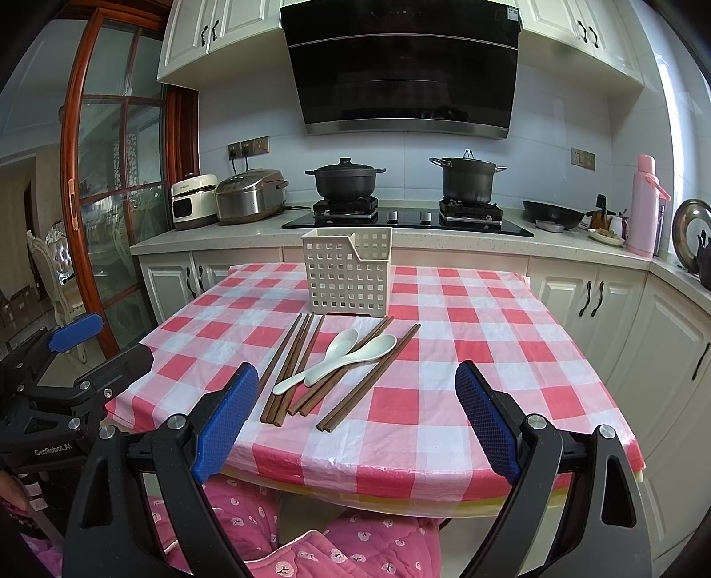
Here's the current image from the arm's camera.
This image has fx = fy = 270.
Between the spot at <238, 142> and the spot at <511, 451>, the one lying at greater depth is the spot at <238, 142>.
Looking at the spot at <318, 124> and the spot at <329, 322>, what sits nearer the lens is the spot at <329, 322>.
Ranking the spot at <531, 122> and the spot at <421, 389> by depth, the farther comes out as the spot at <531, 122>.
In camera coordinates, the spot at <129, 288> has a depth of 1104mm.
